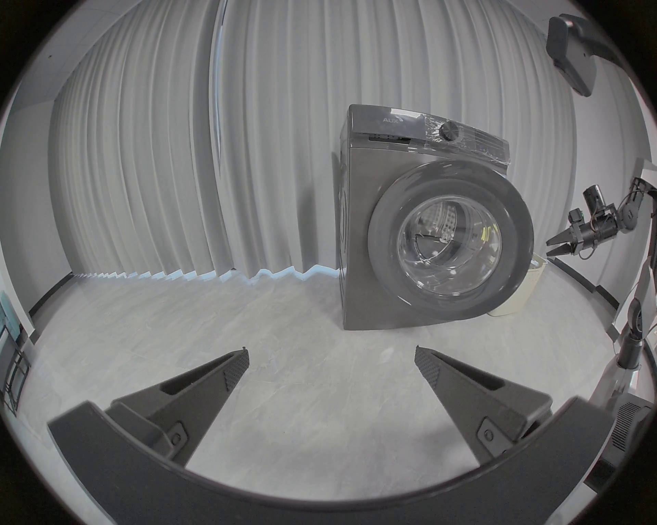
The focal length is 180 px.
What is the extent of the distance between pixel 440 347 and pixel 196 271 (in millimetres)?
1583

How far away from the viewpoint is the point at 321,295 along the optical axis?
1.007 m

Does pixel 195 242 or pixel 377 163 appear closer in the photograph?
pixel 377 163

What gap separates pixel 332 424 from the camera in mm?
425

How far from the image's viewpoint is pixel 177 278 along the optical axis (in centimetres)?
117.5

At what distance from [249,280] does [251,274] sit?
46 millimetres

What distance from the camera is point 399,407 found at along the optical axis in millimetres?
458

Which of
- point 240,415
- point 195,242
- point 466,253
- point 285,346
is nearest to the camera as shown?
point 240,415

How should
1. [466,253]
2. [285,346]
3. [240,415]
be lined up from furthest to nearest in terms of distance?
[285,346] → [466,253] → [240,415]

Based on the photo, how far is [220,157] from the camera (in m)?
0.802

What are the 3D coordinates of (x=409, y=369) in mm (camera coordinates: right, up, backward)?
(311, -413, -578)

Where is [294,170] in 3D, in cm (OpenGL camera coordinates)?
(-17.8, 49.0, -87.5)

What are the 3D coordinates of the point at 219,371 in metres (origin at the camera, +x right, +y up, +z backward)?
(-0.050, -0.051, -0.066)

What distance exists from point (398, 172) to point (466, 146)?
24.6 centimetres

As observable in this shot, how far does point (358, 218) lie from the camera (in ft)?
1.710

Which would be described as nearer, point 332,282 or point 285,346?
point 285,346

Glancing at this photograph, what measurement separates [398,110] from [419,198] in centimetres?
25.9

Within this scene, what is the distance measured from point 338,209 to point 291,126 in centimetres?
52.3

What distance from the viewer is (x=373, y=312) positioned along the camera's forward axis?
0.702 m

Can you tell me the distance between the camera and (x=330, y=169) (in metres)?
0.901

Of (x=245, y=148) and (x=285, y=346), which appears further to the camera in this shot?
(x=245, y=148)

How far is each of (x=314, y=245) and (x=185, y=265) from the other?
1.024 m

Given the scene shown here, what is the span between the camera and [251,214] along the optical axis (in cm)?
103.9
